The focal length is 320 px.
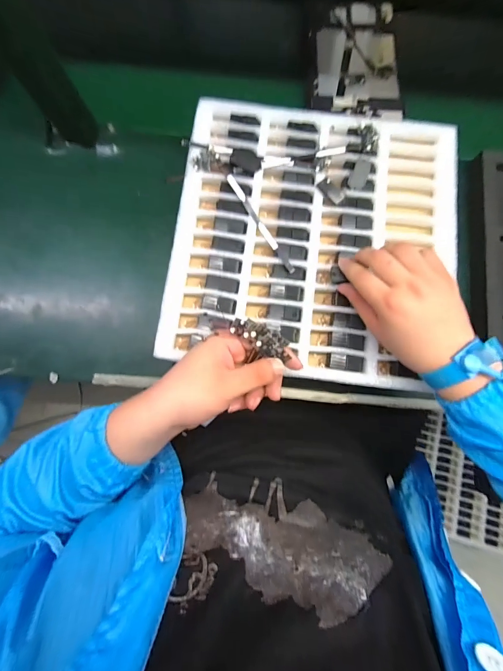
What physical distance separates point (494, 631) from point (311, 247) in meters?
0.353

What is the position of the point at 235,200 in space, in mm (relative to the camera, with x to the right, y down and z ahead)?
(-20, -172, 381)

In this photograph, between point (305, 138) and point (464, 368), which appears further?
point (305, 138)

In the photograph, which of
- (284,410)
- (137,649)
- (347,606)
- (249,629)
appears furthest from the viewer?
(284,410)

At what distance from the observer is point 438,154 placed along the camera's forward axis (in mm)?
395

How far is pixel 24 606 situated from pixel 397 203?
536mm

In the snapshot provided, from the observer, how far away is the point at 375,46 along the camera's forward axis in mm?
474

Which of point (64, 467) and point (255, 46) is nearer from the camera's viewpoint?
point (64, 467)

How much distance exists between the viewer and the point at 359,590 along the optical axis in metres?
0.271

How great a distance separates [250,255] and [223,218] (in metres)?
0.058

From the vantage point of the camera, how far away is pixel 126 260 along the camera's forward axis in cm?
45.7

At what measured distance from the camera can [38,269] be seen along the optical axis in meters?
0.470

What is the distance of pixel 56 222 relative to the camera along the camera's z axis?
48.4 centimetres

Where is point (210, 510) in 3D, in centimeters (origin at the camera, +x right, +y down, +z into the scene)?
(-3.8, 15.5, 31.9)

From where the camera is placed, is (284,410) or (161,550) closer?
(161,550)

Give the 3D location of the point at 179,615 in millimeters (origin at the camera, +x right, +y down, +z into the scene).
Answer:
(-46, 173, 232)

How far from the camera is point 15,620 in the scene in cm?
21.4

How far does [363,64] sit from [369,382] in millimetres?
507

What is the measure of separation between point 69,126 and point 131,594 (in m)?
0.531

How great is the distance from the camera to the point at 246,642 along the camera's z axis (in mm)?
229

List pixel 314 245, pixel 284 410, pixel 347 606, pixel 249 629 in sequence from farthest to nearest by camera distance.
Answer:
pixel 284 410
pixel 314 245
pixel 347 606
pixel 249 629

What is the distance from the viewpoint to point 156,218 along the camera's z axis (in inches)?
18.54
